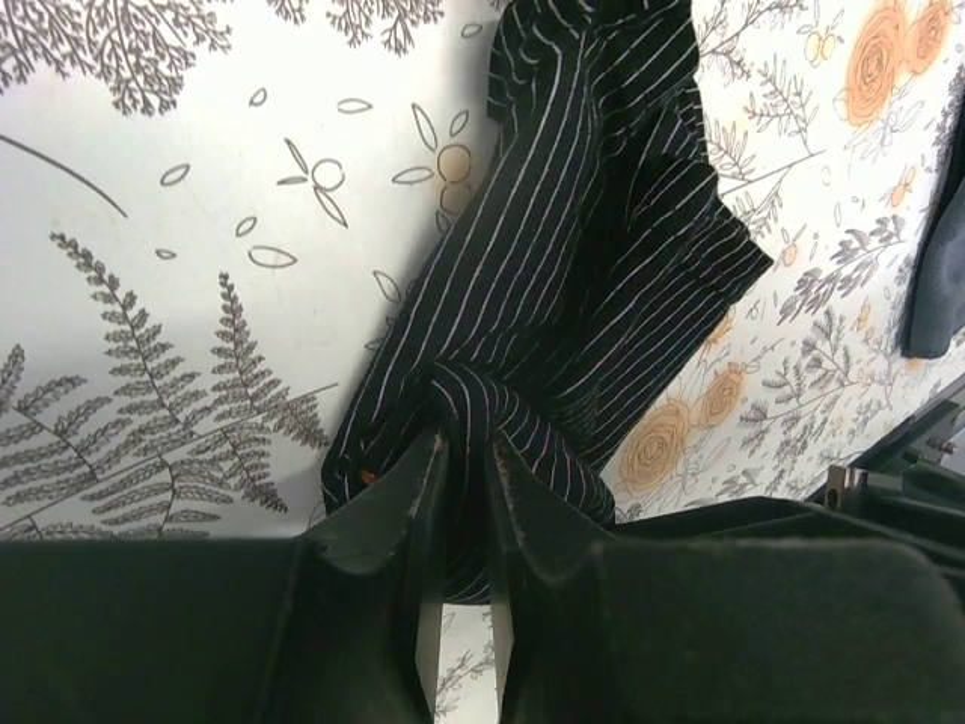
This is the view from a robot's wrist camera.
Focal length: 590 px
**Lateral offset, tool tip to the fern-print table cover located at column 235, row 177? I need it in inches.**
left 1.7 in

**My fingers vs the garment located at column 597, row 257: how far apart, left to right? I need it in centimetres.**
right 3.5 cm

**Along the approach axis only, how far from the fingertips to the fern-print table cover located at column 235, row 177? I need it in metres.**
0.019 m

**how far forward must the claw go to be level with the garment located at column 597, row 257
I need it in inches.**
1.6 in

